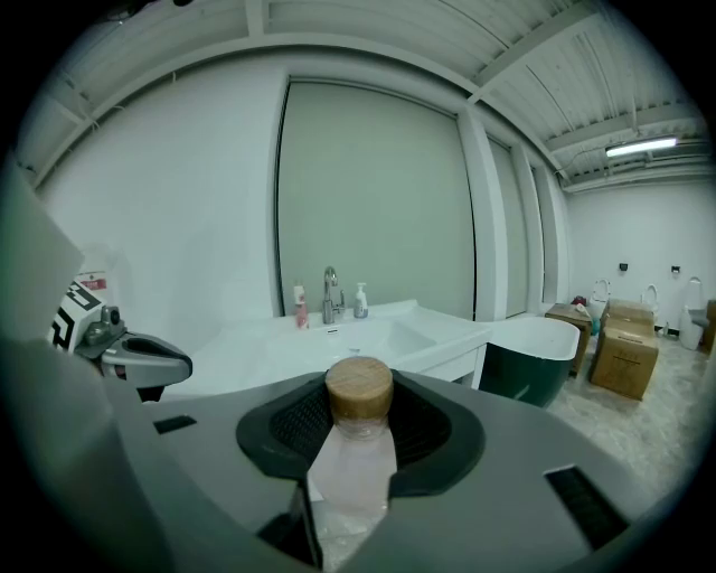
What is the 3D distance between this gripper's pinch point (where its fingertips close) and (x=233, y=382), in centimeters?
40.8

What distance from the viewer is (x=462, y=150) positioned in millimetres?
1188

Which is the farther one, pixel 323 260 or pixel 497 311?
pixel 497 311

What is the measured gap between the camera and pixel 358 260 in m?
1.003

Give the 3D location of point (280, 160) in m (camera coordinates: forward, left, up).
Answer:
(0.830, 0.481, 0.756)

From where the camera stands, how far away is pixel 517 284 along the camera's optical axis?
148.3 cm

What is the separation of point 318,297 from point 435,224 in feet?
3.164

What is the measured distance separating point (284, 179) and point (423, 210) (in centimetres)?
93.1

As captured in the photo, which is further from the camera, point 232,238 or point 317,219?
point 317,219

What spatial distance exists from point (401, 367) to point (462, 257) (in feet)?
3.914

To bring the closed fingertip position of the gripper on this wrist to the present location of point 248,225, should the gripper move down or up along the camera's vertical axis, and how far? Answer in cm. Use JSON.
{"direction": "up", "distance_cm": 33.2}

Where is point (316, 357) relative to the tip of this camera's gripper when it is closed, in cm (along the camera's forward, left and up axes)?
(57.0, 18.0, -25.4)

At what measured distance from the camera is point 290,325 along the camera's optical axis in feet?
2.343

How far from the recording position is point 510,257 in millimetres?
1416

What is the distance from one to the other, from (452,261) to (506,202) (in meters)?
1.120

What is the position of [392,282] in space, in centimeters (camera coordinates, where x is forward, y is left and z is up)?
(107.4, -20.7, 2.0)

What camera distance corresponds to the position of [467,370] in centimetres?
48.4

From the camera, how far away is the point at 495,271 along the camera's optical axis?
1180 mm

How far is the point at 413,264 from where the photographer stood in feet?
3.634

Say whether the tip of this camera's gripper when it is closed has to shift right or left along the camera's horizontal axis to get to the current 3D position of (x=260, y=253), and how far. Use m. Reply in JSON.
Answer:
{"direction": "left", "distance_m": 0.453}

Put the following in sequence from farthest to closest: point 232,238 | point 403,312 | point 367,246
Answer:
1. point 367,246
2. point 403,312
3. point 232,238

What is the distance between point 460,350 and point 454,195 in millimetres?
1271

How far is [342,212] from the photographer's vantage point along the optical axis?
0.955 meters

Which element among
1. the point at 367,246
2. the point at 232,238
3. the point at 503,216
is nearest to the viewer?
the point at 232,238

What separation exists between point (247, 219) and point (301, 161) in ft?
1.674

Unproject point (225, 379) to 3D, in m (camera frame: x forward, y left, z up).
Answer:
(0.318, 0.330, -0.232)

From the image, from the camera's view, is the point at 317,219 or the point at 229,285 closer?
the point at 229,285
